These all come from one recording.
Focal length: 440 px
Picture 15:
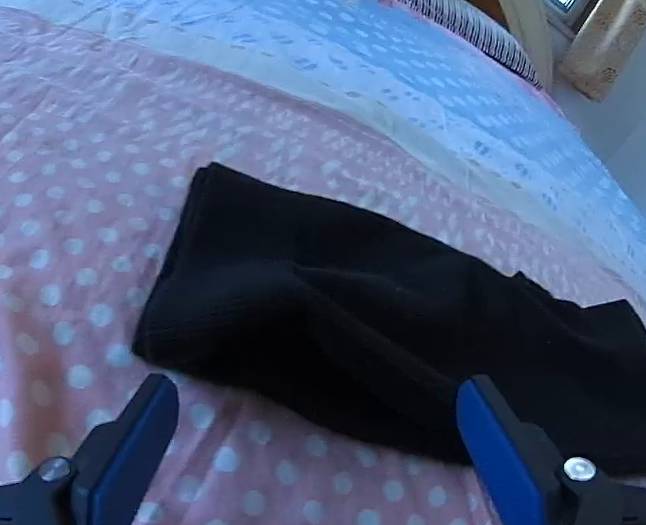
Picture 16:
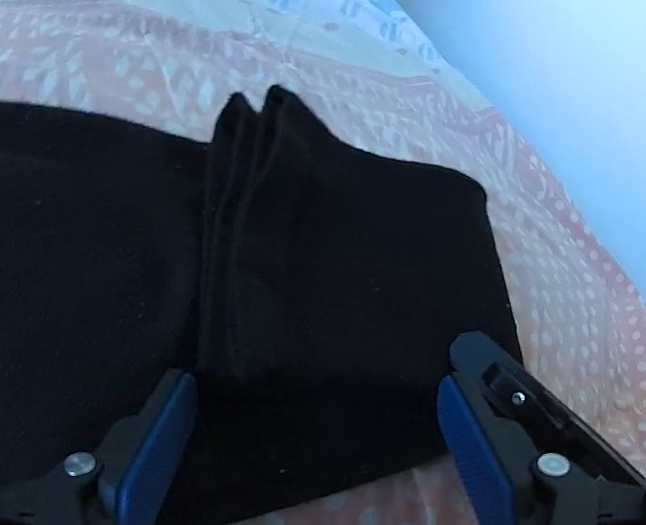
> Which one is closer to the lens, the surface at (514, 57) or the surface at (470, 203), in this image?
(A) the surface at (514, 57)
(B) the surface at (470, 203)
(B)
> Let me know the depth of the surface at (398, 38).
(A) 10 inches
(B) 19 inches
(B)
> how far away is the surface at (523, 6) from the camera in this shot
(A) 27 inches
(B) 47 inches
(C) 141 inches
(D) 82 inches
(B)
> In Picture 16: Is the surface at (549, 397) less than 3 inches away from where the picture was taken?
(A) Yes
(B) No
(B)
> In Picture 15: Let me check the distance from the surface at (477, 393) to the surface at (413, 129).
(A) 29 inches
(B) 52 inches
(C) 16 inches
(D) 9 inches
(C)
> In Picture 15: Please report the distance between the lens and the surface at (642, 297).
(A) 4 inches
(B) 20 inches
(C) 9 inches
(B)
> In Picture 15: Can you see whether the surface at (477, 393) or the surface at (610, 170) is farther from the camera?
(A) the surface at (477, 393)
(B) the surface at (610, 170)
(B)
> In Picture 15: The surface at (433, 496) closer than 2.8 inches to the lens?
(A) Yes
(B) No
(B)
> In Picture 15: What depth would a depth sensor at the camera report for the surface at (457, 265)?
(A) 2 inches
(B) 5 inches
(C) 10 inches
(C)
